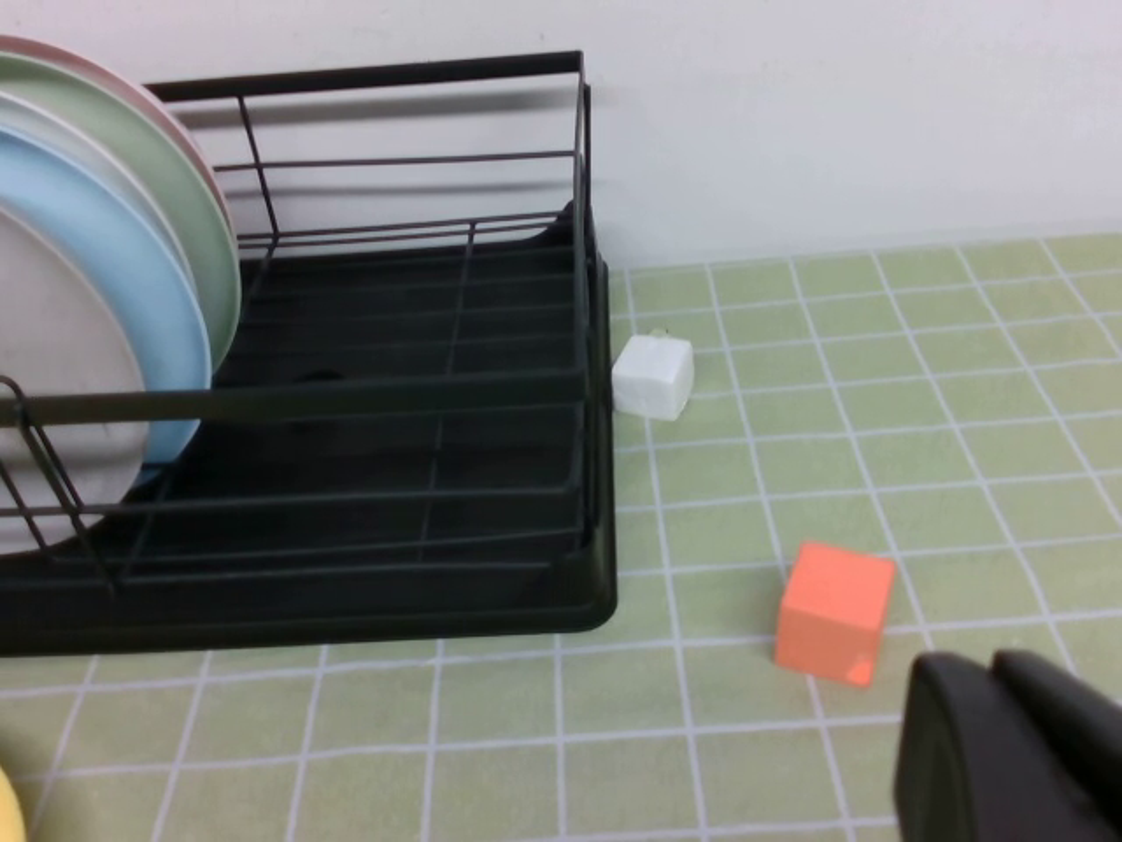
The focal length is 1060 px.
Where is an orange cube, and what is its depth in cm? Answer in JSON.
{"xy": [837, 611], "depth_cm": 40.9}
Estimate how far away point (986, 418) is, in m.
0.558
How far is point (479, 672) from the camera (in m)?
0.453
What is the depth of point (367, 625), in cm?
46.3
